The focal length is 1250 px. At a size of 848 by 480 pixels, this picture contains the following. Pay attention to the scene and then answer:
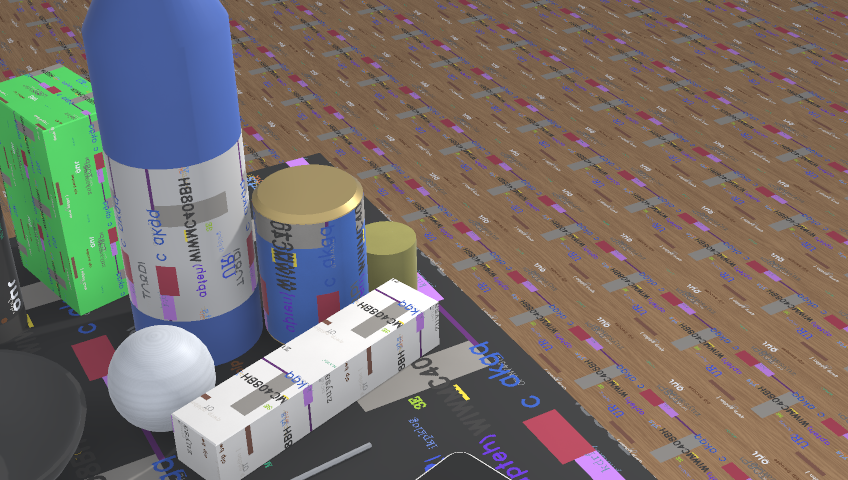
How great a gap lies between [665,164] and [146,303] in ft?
5.275

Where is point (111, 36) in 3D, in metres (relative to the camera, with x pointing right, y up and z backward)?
(-0.181, 0.118, -0.721)

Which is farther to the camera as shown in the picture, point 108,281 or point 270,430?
point 108,281

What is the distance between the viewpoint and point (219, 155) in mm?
773

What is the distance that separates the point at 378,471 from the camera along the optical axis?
756 millimetres

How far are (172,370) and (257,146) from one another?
1.659 meters

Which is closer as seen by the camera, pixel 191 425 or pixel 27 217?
pixel 191 425

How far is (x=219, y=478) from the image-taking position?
738 millimetres

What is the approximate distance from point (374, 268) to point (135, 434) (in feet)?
0.659

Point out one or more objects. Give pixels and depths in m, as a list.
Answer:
- ball (158,375): 0.750 m
- can (309,246): 0.806 m

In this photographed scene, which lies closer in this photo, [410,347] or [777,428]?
[410,347]

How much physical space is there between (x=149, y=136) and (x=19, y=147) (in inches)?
6.33

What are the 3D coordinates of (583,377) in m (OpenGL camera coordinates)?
(0.228, -0.196, -1.778)

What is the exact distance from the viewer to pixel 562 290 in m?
1.961

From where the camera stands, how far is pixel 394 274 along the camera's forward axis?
2.888ft

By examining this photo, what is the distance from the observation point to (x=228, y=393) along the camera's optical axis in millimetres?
762

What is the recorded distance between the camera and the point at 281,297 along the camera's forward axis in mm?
835

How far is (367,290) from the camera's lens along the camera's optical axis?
86.4 centimetres
